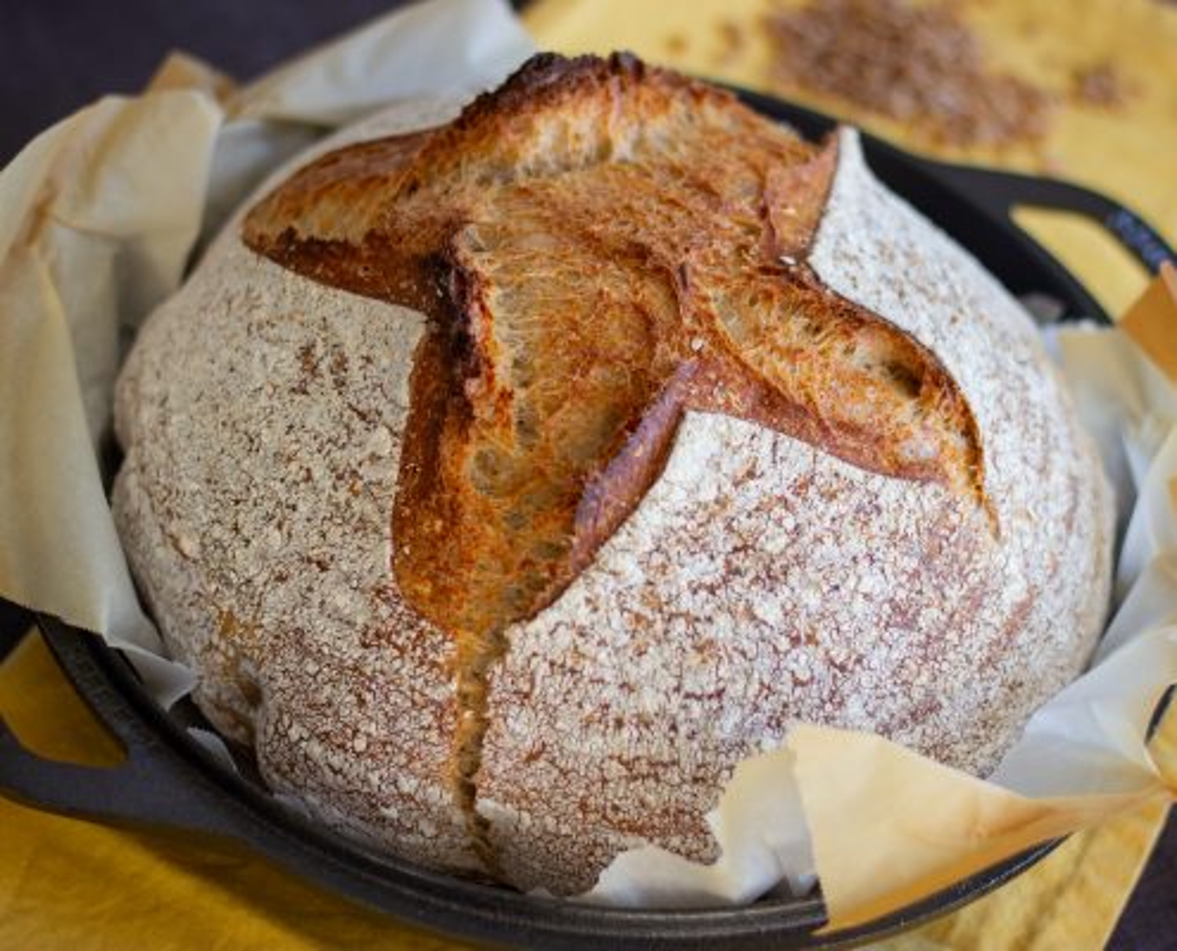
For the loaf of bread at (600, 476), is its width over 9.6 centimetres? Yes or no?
yes
